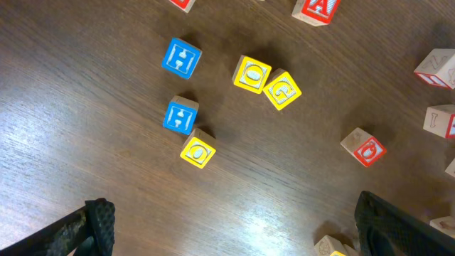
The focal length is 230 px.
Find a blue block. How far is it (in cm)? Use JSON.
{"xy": [180, 114], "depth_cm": 24.3}
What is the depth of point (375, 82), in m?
0.27
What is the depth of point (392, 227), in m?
0.07
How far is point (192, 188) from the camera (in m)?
0.31
